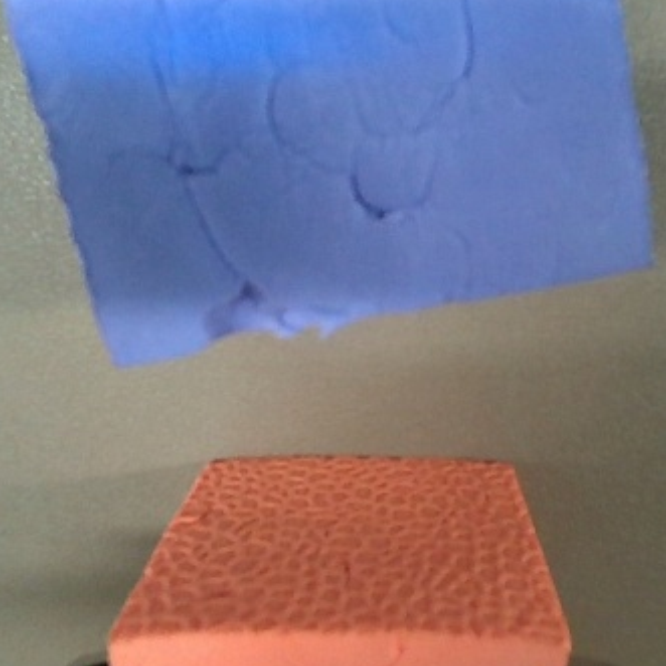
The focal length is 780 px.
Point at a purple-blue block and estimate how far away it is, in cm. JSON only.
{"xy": [333, 99], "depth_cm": 7.9}
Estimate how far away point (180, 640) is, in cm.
9.5
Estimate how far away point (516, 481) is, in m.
0.146
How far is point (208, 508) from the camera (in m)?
0.127
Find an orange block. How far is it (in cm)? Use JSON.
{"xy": [341, 582], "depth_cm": 10.7}
